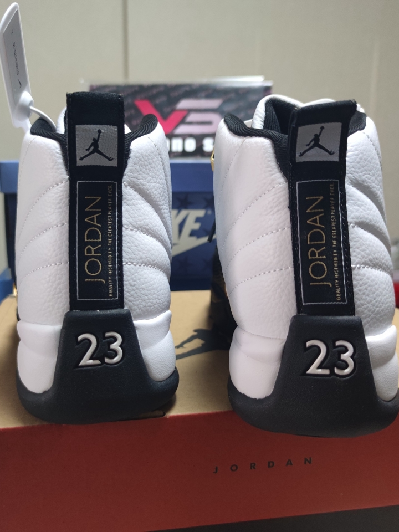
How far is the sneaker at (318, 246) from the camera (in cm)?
35.7
